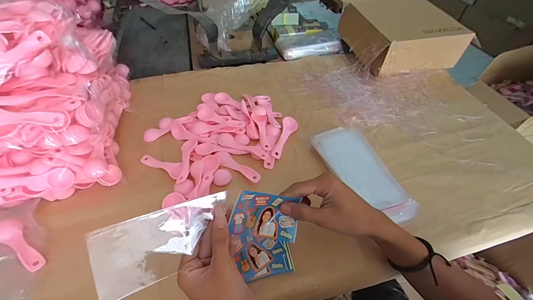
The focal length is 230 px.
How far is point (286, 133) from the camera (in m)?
0.477
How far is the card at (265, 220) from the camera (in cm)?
29.4
